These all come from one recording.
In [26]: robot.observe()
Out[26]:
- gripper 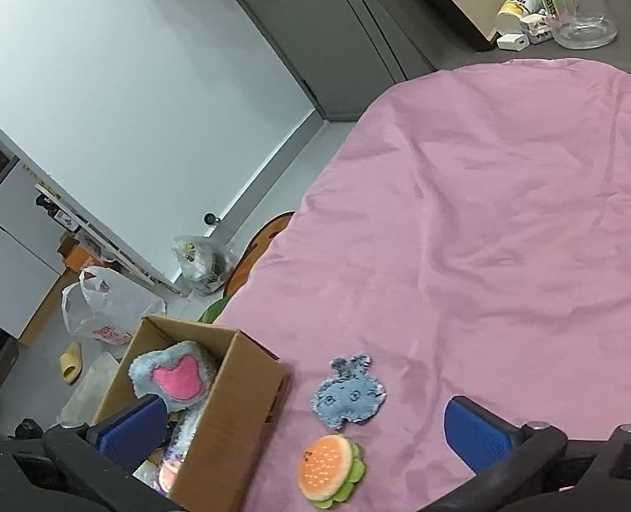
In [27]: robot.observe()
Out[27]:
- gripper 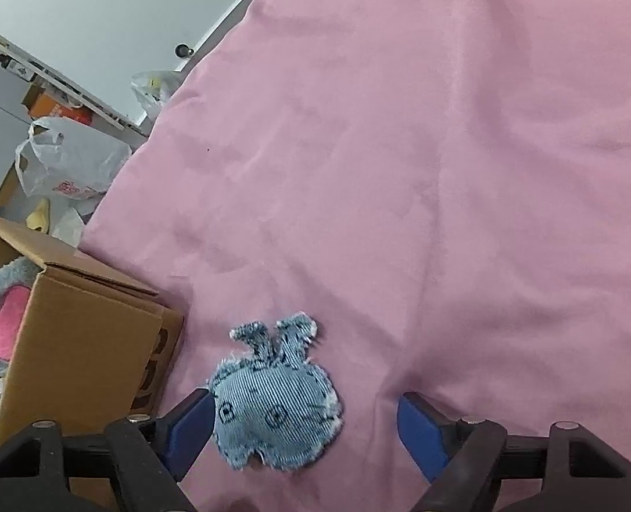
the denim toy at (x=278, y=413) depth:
6.5 in
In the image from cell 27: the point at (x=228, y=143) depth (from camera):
10.2 in
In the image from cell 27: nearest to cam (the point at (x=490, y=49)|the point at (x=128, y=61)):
the point at (x=490, y=49)
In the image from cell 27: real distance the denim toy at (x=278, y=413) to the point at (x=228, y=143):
6.6 in
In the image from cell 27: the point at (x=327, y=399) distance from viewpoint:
6.4 in
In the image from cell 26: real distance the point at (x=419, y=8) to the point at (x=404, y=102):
9.1 in
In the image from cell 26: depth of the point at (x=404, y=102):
23.5 in
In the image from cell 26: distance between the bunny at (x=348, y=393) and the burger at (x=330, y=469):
2.8 in
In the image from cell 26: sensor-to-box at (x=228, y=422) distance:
13.5 in
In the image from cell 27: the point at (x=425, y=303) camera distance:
6.0 in
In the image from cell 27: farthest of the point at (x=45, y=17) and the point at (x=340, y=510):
the point at (x=45, y=17)
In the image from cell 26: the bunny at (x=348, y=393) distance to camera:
14.0 in
